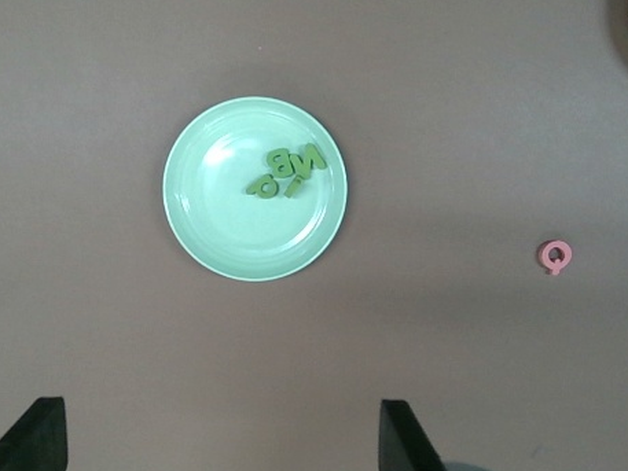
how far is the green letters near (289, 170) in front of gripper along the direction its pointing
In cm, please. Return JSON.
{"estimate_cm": 43.1}

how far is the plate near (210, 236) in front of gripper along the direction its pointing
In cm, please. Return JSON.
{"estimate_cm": 44.1}

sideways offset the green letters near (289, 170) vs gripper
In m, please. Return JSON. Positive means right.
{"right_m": 0.046}

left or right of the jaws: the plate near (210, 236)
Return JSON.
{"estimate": "left"}

